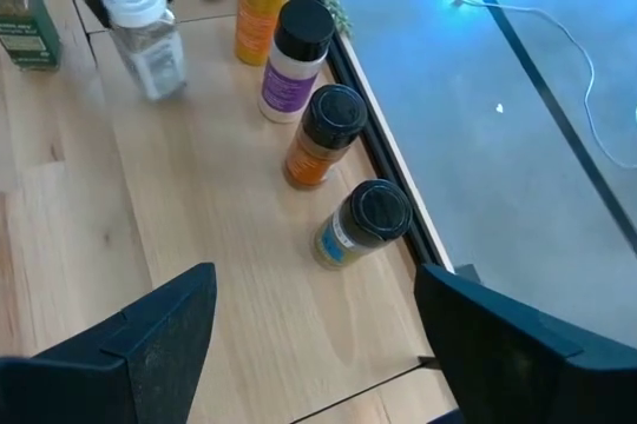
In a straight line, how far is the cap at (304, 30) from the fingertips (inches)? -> 9 in.
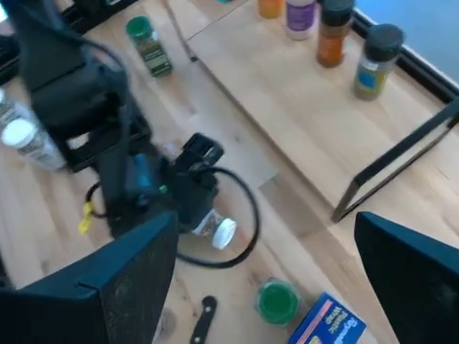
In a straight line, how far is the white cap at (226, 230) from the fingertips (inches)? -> 13 in.
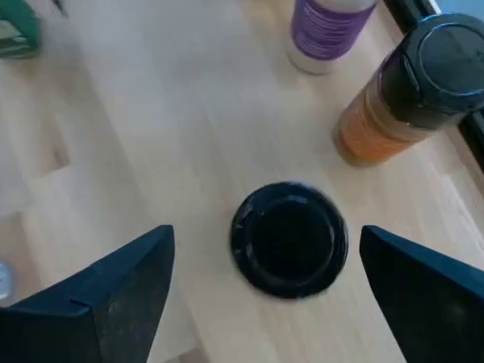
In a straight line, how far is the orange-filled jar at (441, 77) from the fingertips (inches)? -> 4 in.
